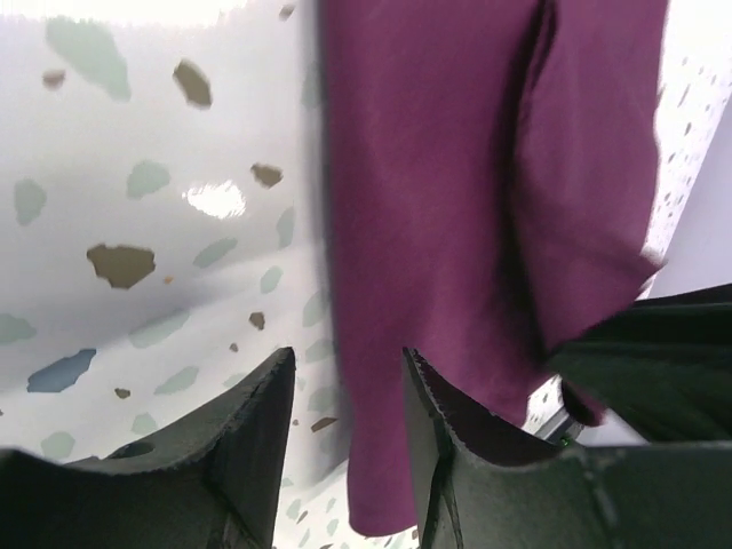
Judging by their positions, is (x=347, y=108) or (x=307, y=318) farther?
(x=307, y=318)

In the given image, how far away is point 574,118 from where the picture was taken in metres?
0.217

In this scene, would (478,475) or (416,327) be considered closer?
(478,475)

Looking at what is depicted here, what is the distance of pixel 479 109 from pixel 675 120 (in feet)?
1.273

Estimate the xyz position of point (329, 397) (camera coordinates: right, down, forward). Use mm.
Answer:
(-23, 63, 237)

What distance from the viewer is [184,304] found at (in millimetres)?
157

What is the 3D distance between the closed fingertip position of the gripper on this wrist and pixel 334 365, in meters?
0.084

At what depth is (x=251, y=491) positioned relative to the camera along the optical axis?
0.087 metres

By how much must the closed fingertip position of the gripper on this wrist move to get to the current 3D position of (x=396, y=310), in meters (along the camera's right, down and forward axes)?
(0.018, -0.010, 0.046)

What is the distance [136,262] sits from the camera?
13.9 centimetres

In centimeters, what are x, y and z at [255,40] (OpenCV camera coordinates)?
(-3.6, -7.4, 13.7)

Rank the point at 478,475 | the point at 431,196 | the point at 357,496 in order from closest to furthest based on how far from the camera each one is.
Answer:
the point at 478,475 → the point at 431,196 → the point at 357,496

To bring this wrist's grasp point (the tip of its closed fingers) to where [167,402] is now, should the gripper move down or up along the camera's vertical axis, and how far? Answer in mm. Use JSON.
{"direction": "down", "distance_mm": 23}

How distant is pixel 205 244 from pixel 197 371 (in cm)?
5.2

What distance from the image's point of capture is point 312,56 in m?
0.151

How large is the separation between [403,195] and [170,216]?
8.4cm

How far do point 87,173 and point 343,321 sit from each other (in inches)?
4.62

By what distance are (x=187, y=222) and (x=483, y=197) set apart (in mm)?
131

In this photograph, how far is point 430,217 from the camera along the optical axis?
18.6 cm

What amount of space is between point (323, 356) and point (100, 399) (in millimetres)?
98

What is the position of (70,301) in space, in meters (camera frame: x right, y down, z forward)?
(-0.090, 0.007, 0.130)

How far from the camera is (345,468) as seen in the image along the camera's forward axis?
0.916 feet

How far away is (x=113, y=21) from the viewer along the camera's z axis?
0.367 feet

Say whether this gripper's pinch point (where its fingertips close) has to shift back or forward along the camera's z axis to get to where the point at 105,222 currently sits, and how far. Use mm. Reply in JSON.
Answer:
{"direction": "back", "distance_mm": 20}

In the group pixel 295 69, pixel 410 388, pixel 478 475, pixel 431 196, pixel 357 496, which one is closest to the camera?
pixel 478 475

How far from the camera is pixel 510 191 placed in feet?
0.715

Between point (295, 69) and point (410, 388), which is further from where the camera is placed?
point (295, 69)
